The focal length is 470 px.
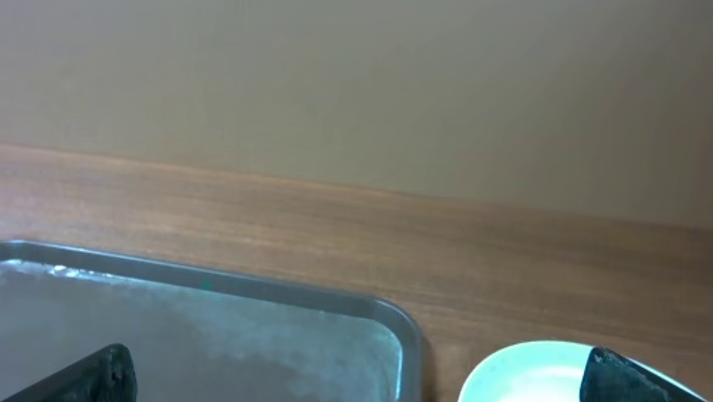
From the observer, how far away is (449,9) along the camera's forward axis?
1.723 feet

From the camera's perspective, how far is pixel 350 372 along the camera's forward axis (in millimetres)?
335

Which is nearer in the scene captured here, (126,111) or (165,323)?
(165,323)

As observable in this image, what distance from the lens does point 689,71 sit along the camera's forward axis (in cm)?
52.6

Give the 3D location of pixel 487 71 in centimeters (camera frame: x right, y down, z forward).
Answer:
(15.5, -15.4, 55.0)

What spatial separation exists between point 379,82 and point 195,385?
397 millimetres

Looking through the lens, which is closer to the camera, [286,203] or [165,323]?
[165,323]

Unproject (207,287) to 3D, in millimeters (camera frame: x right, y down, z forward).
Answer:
(-129, 75, 402)

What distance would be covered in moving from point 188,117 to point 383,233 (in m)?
0.31

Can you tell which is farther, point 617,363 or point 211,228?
point 211,228

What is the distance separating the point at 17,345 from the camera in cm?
33.0

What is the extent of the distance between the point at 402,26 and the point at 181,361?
16.49 inches

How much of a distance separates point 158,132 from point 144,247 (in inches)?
9.11

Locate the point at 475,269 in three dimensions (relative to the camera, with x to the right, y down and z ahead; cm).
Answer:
(12.3, 7.0, 47.9)

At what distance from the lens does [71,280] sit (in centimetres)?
39.8

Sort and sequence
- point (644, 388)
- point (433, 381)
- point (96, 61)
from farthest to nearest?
point (96, 61), point (433, 381), point (644, 388)

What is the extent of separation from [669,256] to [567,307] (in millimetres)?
205

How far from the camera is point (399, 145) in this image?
0.60 m

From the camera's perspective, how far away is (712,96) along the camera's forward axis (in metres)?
0.54

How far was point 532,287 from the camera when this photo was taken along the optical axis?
456 mm

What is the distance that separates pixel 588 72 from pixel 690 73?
0.371ft

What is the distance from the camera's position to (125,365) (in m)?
0.09

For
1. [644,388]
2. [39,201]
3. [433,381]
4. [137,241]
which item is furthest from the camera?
[39,201]
